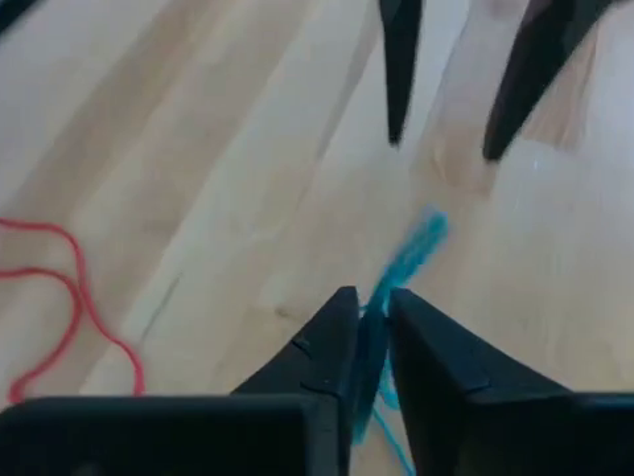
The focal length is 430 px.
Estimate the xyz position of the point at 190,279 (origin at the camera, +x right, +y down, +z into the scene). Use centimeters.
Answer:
(-5.4, 1.8, 18.9)

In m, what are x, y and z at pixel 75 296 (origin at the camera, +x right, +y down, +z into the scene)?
(-0.099, 0.024, 0.183)

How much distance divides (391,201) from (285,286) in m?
0.066

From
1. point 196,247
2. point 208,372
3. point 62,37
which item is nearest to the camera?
point 208,372

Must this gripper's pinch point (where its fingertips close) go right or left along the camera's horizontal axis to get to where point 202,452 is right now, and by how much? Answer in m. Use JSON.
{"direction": "left", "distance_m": 0.026}

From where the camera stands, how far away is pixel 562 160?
227 millimetres

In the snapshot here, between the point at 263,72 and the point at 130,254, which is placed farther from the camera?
the point at 263,72

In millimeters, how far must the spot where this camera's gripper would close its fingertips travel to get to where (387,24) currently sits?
84

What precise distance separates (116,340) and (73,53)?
0.163m

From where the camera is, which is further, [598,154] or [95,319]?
[598,154]

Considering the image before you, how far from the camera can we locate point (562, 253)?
8.01 inches

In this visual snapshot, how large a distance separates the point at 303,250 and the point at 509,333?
0.098 meters

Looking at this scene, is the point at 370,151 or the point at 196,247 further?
the point at 370,151

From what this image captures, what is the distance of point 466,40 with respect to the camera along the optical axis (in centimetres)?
26.2

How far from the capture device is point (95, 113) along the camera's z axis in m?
0.223

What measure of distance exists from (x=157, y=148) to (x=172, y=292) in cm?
7.5

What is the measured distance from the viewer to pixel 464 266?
7.79 inches

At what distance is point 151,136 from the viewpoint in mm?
219

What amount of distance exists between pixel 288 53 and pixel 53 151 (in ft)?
0.434

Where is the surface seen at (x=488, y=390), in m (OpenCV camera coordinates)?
(0.024, 0.021, 0.059)

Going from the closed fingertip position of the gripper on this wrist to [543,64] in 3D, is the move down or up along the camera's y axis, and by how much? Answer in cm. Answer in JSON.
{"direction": "up", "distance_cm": 6.9}

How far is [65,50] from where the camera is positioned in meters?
0.239

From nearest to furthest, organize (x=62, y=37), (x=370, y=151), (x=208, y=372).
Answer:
(x=208, y=372) < (x=370, y=151) < (x=62, y=37)

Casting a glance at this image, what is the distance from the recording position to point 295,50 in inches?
9.80

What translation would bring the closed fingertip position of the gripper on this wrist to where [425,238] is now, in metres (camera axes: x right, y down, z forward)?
(0.036, -0.018, 0.094)

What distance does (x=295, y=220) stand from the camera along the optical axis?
20.3cm

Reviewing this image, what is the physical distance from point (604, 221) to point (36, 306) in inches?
10.46
